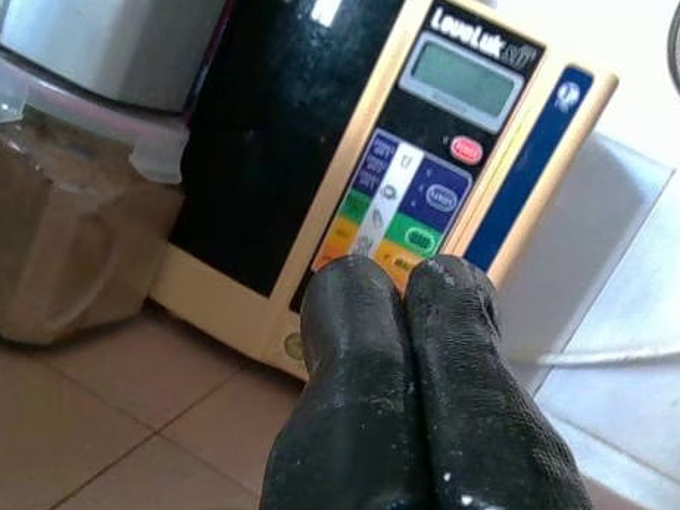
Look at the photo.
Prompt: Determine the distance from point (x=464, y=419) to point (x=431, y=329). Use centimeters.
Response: 2cm.

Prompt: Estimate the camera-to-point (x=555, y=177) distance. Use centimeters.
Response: 36cm.

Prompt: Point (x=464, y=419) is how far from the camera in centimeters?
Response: 6cm.

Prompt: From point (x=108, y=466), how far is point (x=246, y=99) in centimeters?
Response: 23cm.

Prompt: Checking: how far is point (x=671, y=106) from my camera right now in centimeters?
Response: 50cm.

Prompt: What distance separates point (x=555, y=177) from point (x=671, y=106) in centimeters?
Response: 22cm.

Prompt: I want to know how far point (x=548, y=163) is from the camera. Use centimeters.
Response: 36cm.

